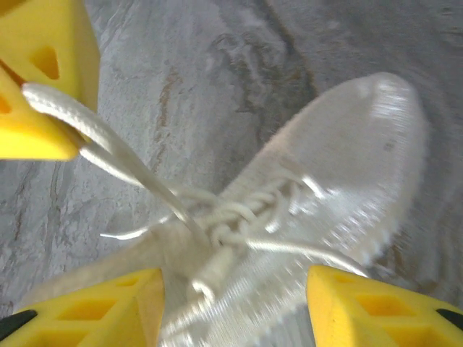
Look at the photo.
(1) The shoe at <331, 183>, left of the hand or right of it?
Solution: Right
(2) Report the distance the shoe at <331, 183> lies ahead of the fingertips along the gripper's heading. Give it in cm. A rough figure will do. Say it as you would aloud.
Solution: Seven centimetres
